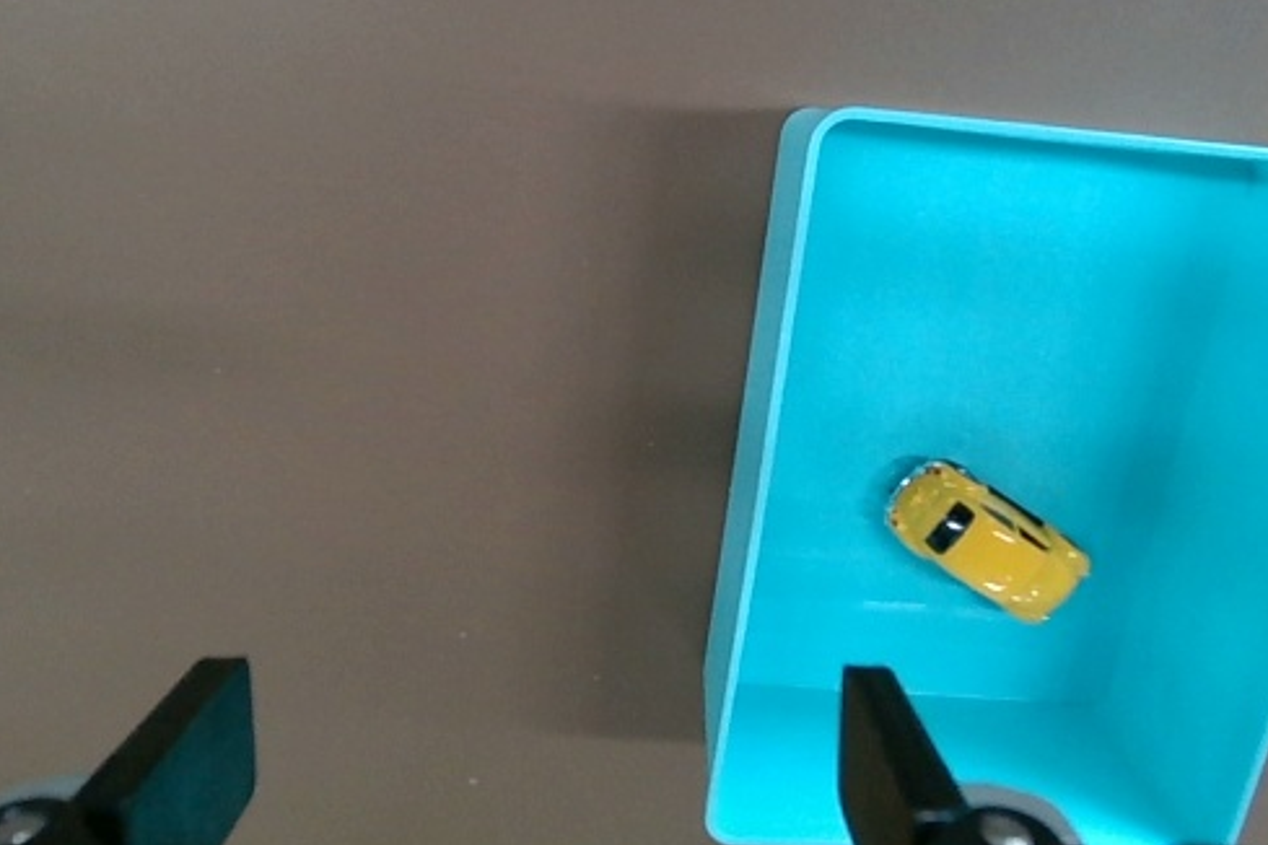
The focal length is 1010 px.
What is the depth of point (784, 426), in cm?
49.0
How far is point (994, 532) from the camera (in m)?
0.474
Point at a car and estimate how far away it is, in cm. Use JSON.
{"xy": [984, 543], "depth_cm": 47.5}
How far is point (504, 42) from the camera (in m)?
0.433
